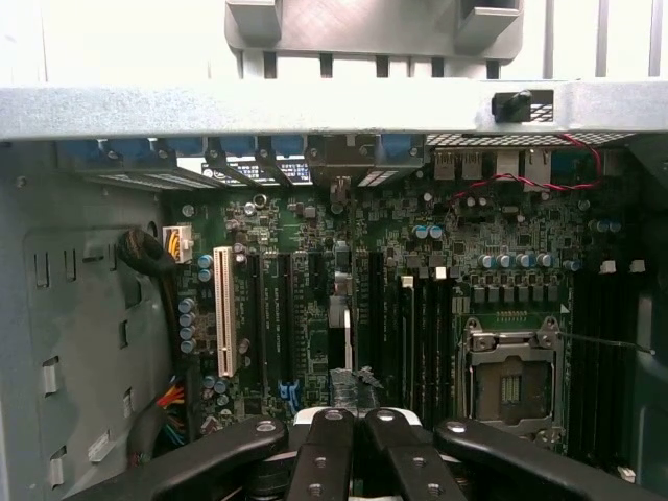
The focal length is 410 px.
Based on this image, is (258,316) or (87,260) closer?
(87,260)

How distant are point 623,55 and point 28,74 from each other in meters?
0.423

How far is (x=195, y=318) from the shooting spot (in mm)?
281

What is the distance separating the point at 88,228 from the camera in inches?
7.45

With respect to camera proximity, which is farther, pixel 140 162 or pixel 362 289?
pixel 362 289

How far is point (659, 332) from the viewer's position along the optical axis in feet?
0.907

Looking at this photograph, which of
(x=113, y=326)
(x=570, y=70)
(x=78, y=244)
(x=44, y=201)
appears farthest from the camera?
(x=570, y=70)

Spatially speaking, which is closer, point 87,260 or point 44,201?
point 44,201

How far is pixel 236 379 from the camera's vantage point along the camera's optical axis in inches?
11.21

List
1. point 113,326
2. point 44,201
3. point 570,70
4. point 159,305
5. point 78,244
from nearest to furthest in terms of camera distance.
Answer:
1. point 44,201
2. point 78,244
3. point 113,326
4. point 159,305
5. point 570,70

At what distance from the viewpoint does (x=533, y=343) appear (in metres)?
0.286

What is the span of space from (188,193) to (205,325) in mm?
90

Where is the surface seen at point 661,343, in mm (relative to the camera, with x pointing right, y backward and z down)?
(222, -275, 60)

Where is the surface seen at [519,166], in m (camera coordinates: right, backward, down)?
(0.116, -0.254, -0.055)

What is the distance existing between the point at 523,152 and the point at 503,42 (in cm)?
9.6

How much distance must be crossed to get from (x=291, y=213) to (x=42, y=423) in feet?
0.573

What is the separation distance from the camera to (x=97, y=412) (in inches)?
7.70

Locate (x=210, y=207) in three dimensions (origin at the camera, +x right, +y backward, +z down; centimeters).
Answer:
(-8.3, -27.6, -3.2)

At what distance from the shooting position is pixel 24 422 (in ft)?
0.483

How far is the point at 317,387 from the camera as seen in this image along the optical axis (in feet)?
0.944

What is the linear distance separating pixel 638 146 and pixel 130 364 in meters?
0.307

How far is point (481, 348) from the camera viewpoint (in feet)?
0.929

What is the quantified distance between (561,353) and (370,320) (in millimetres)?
138
